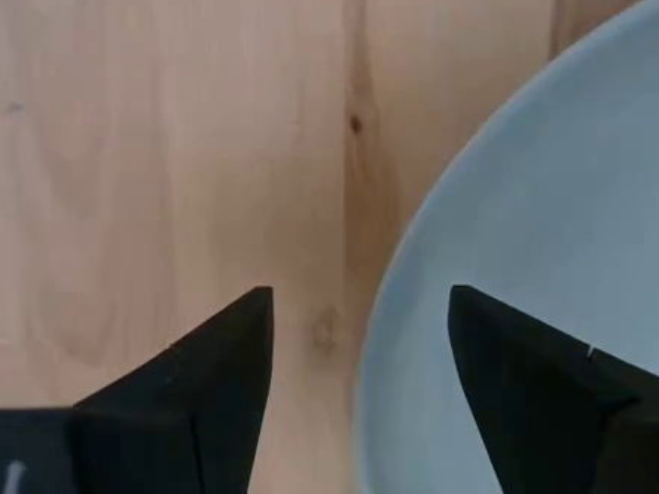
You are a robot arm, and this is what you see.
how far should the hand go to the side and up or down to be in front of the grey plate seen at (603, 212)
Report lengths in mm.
62 mm to the right / 19 mm up
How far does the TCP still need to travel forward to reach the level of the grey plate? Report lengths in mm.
18 mm
